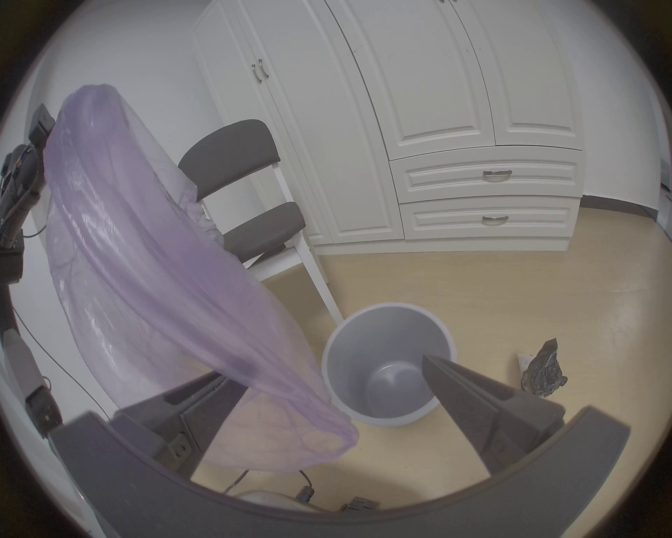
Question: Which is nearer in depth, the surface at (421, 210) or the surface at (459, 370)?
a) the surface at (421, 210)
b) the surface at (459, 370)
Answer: b) the surface at (459, 370)

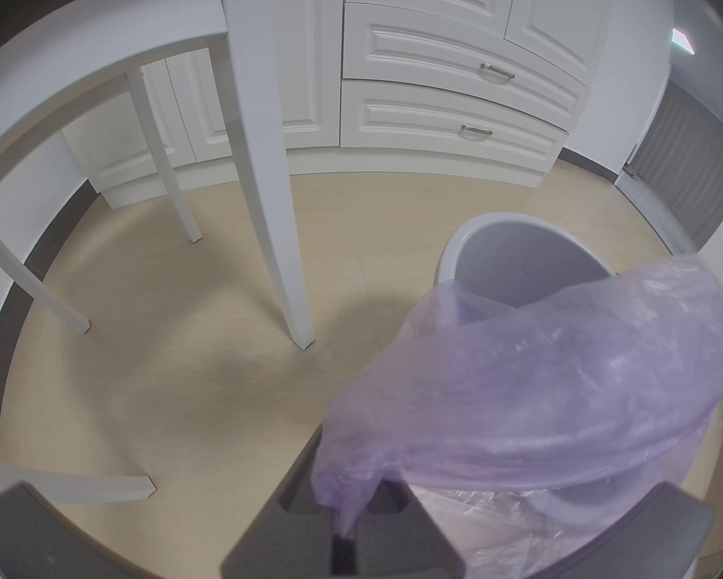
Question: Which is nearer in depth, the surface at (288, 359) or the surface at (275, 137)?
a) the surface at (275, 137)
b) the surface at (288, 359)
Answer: a) the surface at (275, 137)

